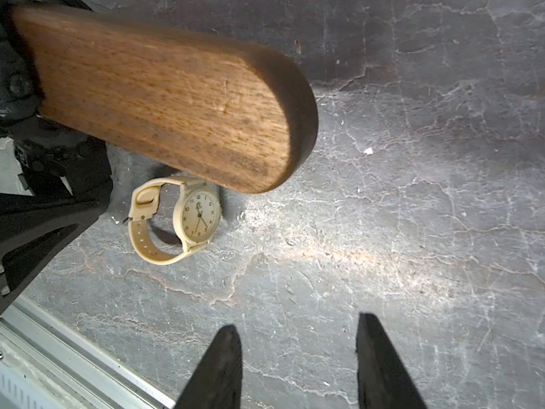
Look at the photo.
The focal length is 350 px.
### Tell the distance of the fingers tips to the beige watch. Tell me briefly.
Around 13.2 cm to the beige watch.

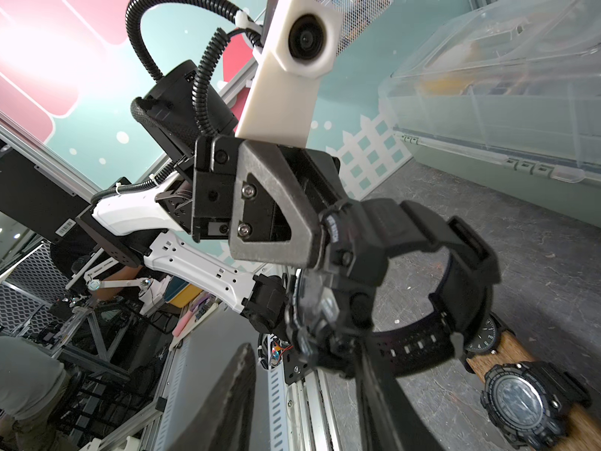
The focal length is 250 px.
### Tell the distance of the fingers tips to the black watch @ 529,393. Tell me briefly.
Around 22.5 cm to the black watch @ 529,393.

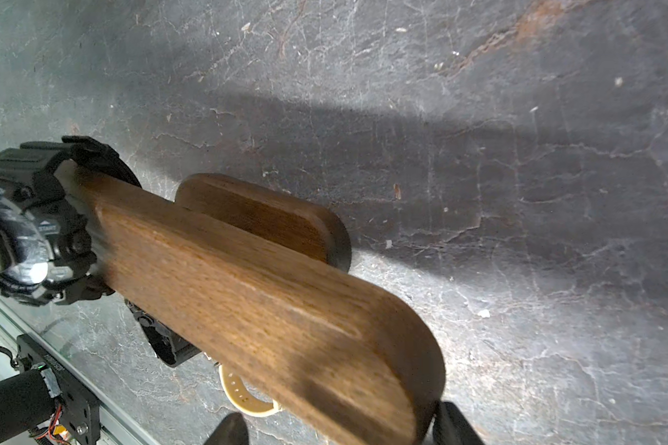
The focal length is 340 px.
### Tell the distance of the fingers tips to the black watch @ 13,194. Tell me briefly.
Around 15.3 cm to the black watch @ 13,194.

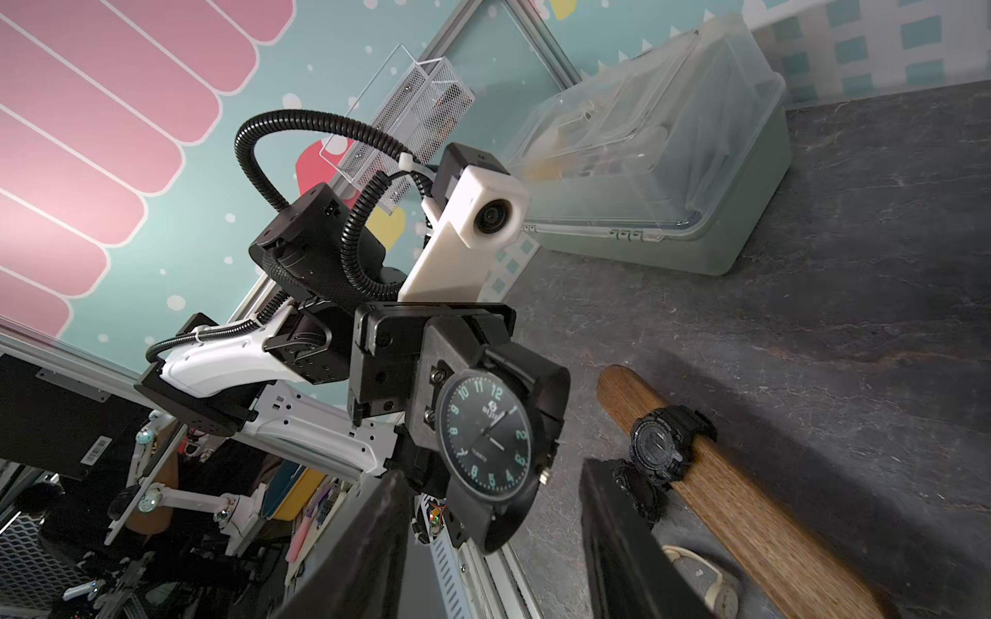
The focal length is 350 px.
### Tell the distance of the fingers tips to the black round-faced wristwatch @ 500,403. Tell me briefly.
Around 5.6 cm to the black round-faced wristwatch @ 500,403.

